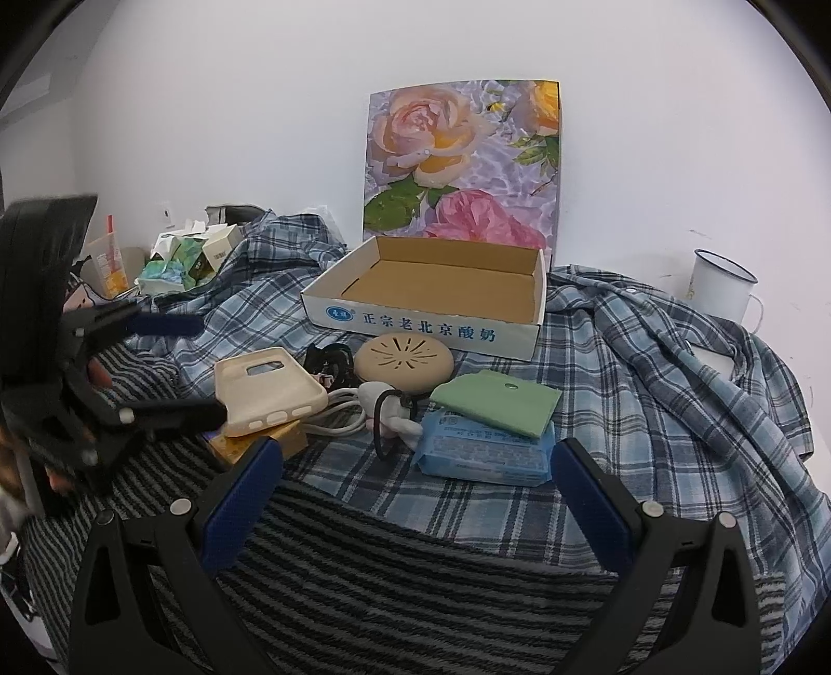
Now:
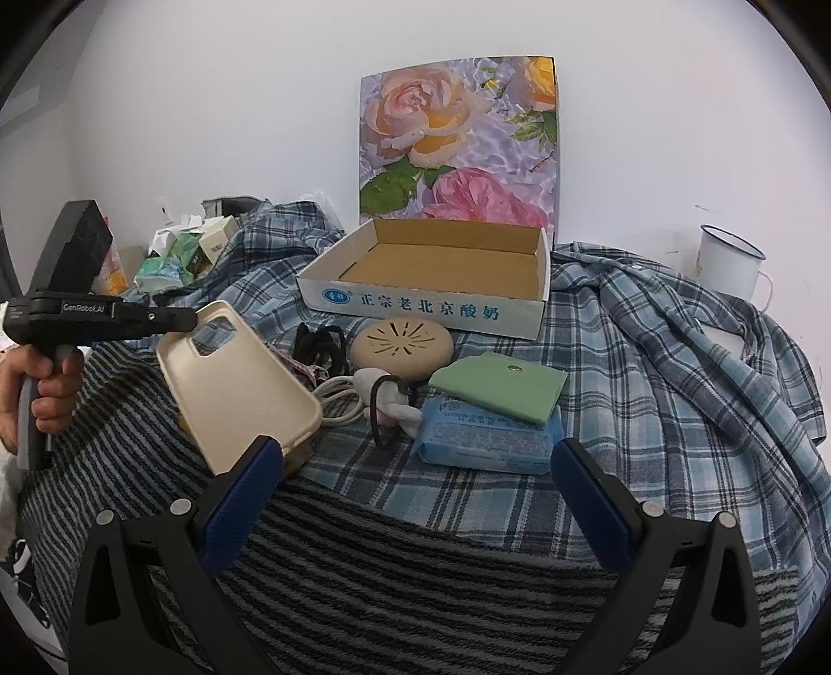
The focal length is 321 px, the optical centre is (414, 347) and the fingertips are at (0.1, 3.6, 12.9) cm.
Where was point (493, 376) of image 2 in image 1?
[491, 393]
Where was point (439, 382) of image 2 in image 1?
[439, 397]
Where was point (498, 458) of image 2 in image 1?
[494, 470]
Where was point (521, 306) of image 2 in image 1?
[516, 330]
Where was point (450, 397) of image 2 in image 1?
[449, 412]
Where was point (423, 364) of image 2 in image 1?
[424, 379]
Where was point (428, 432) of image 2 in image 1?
[428, 444]
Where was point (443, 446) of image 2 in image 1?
[443, 458]
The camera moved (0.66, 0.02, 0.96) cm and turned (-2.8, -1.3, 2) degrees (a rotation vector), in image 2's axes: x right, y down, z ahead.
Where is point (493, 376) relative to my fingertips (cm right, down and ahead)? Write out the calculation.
Same point in image 1: (491, 393)
Lens distortion: small
With the camera's turn undone = (491, 393) rotated by (2.8, 1.3, -2) degrees = (500, 374)
Disparity in x = 500 - 493 = 7 px, too small to triangulate
Depth by eye: about 18.9 cm
Right of the camera: about 4.8 cm
Down from the camera: about 1.8 cm
From the fingertips = (right, down, depth) - fingertips = (4.8, 1.8, 18.9) - (0.1, 3.6, 12.9) = (4.7, -1.8, 6.0) cm
Between the fingers? no
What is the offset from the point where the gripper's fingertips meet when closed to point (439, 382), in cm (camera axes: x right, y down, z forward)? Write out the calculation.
Same point in image 1: (439, 397)
Lens distortion: small
With the camera's turn undone = (439, 397) rotated by (2.8, 1.3, -2) degrees = (448, 380)
Disparity in x = 448 - 439 = 9 px, too small to triangulate
Depth by eye: about 17.9 cm
Right of the camera = (x - centre x) * depth / focal length = (439 - 414) * 17.9 / 321 = 1.4 cm
Down from the camera = (y - centre y) * depth / focal length = (382 - 347) * 17.9 / 321 = 2.0 cm
From the fingertips = (right, down, depth) - fingertips = (1.4, 2.0, 17.9) - (0.1, 3.6, 12.9) = (1.3, -1.6, 5.0) cm
Between the fingers? no
